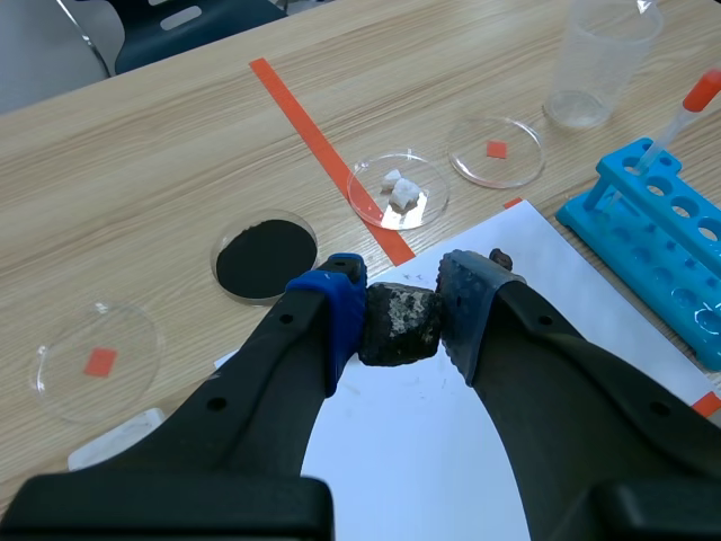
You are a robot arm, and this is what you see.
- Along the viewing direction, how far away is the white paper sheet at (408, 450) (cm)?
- around 28.7 centimetres
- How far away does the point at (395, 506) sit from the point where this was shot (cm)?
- around 27.0 centimetres
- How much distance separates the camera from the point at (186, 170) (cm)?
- around 42.0 centimetres
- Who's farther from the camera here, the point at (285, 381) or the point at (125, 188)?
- the point at (125, 188)
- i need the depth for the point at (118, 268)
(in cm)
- around 36.5 centimetres
